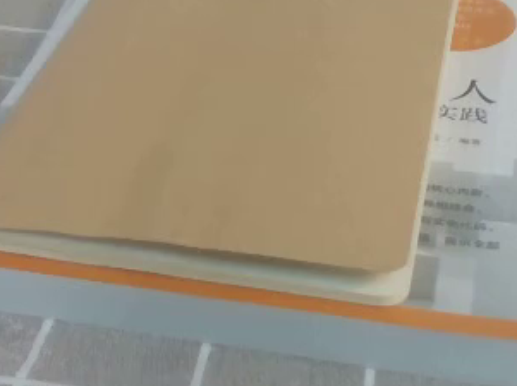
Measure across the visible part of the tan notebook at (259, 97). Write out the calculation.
Physical size: about 13.7 cm
Opposite edges: (45, 66), (432, 122)
Size in pixels = sqrt((432 - 45)^2 + (122 - 66)^2) = 391 px
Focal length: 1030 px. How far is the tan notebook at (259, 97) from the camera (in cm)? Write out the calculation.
Distance from the camera = focal length * physical size / size in pixels = 1030 * 13.7 / 391 = 36.1 cm
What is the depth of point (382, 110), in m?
0.346
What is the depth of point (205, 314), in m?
0.297
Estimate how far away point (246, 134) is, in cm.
33.4
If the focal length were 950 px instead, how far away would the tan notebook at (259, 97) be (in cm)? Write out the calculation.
Distance from the camera = focal length * physical size / size in pixels = 950 * 13.7 / 391 = 33.3 cm
